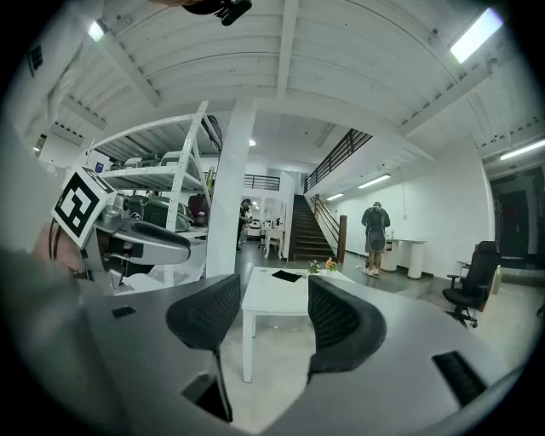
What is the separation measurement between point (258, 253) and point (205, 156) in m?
2.969

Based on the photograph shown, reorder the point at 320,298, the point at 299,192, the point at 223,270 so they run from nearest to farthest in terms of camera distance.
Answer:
the point at 320,298 < the point at 223,270 < the point at 299,192

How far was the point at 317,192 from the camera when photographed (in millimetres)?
5209

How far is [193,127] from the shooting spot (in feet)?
2.230

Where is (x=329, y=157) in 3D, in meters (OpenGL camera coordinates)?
(2.080, 2.153, -4.469)

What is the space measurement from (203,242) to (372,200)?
432.2 centimetres

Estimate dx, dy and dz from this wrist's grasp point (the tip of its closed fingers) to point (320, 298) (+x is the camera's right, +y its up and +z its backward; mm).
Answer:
(38, -3, 32)

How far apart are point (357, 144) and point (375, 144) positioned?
0.766 m

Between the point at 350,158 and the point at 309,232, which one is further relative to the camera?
the point at 309,232

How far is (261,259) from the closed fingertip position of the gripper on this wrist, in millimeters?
3191

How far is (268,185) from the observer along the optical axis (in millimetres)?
6720

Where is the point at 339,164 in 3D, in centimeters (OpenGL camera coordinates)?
(196.6, 150.7, -353.0)

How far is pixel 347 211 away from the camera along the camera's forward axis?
14.803 feet

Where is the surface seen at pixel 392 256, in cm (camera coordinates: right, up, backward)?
(260.4, -93.9, -218.9)

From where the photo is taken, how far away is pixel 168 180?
81.8 cm

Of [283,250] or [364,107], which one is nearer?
[364,107]

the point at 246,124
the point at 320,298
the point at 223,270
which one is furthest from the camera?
the point at 246,124

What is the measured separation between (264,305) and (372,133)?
2.422m

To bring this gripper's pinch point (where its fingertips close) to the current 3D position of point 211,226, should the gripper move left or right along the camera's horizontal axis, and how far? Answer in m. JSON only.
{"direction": "left", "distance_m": 0.555}

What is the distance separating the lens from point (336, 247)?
356.9cm

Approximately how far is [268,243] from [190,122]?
9.933 ft

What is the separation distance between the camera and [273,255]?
11.693 ft

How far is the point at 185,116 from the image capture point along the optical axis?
67.9cm

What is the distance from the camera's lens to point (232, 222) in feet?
3.862

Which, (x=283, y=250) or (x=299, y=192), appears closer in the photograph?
(x=283, y=250)

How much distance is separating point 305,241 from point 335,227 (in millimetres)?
1103

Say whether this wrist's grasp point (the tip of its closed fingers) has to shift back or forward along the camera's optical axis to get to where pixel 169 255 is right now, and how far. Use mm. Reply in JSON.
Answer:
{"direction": "forward", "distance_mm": 42}
